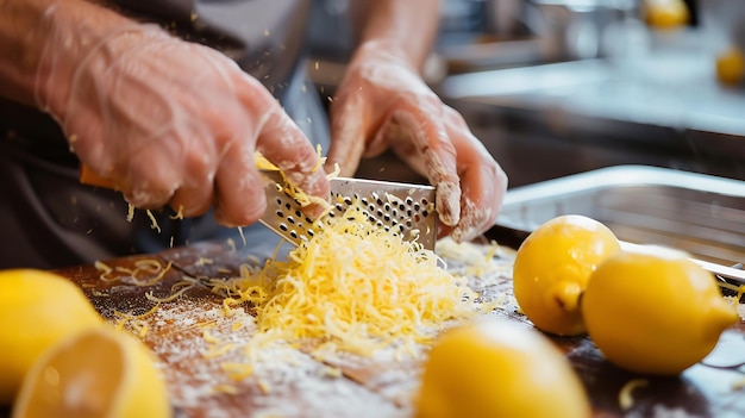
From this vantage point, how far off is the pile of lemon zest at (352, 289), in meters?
0.741 m

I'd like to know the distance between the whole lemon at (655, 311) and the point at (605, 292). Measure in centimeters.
3.0 cm

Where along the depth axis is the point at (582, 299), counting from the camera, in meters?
0.696 m

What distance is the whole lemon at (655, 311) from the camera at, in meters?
0.652 m

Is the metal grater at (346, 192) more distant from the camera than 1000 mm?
no

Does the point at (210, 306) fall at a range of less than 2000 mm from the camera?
yes

